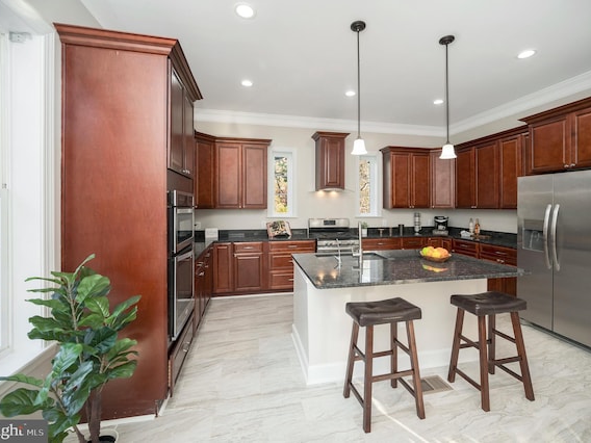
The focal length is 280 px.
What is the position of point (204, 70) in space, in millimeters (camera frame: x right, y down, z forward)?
(-1040, -1751, 3312)

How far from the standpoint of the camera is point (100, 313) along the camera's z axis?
54.8 inches

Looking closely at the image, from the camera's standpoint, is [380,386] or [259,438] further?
[380,386]

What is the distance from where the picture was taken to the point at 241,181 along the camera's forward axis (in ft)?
15.1

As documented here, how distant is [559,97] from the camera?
349 cm

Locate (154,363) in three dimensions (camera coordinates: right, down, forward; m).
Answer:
(-0.91, 0.93, 1.88)

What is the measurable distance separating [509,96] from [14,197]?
5.38 m

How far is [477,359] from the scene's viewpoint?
2484 millimetres

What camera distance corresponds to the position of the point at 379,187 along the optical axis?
5310mm

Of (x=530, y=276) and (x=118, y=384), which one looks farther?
(x=530, y=276)

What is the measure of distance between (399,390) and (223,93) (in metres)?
3.99

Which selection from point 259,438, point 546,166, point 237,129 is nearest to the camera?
point 259,438

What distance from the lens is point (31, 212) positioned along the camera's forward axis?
5.36ft

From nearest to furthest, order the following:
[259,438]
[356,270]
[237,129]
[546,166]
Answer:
[259,438], [356,270], [546,166], [237,129]

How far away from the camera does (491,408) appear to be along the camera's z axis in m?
1.88

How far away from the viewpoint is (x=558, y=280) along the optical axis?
2786mm

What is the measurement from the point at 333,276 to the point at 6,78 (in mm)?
2186

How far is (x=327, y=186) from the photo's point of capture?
4.79 meters

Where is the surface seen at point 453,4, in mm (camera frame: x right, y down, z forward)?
(1240, -1698, 2140)

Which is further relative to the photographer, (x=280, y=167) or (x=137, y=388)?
(x=280, y=167)

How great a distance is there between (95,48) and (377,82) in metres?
2.94

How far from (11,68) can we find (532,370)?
165 inches

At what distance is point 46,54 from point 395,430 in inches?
119
